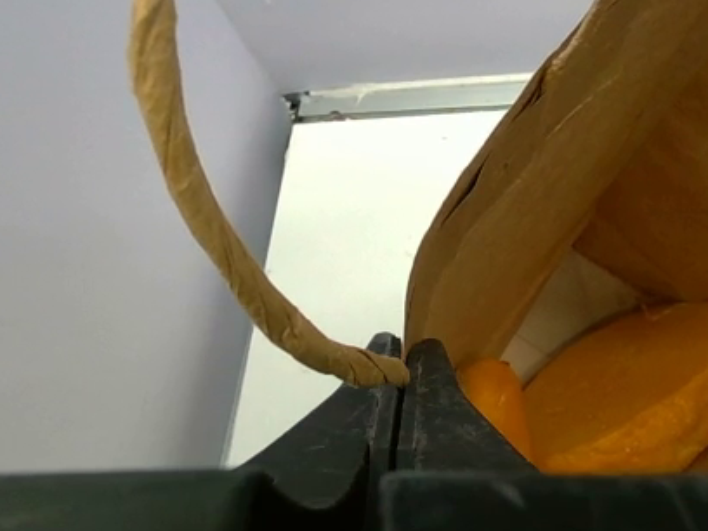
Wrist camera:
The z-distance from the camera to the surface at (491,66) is 56.7 cm.
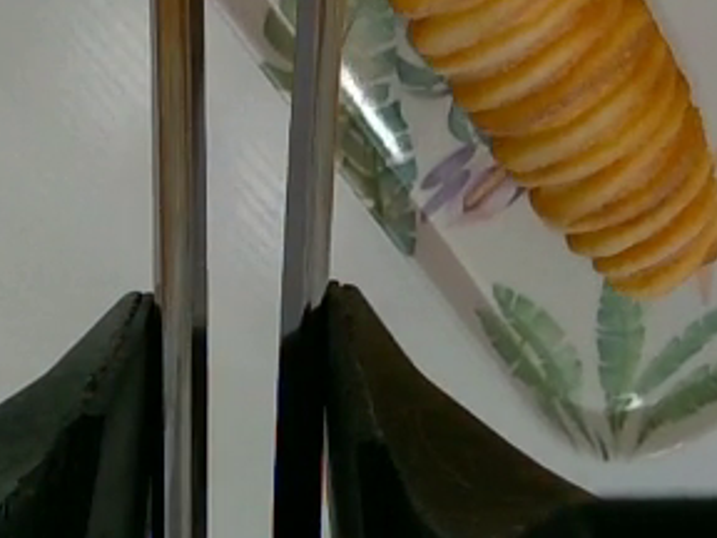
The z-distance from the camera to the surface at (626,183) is 30.0 cm.
